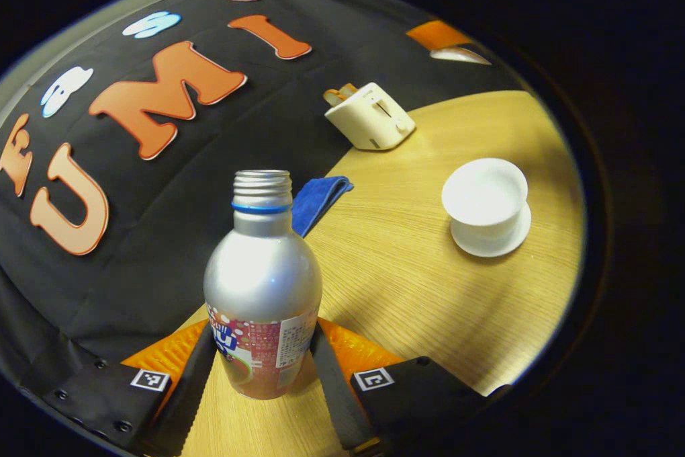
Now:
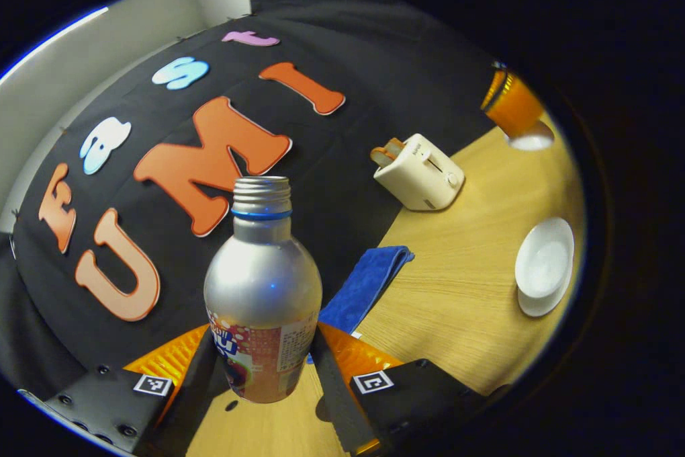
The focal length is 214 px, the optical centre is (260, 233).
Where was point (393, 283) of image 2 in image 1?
[331, 210]
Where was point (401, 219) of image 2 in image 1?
[348, 157]
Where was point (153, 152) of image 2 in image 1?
[109, 90]
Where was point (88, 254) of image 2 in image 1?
[42, 191]
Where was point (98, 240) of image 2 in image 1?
[51, 175]
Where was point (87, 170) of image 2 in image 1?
[46, 114]
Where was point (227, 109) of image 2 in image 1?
[188, 51]
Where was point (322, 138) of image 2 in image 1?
[277, 77]
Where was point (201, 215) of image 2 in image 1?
[149, 140]
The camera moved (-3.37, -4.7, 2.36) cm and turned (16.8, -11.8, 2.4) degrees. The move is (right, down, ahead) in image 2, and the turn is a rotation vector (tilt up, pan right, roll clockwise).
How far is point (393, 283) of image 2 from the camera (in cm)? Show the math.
Same point in image 1: (331, 210)
Lens distortion: too large to triangulate
Depth ≈ 30.5 cm
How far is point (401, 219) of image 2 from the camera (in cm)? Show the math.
Same point in image 1: (348, 157)
Lens distortion: too large to triangulate
Depth ≈ 47.0 cm
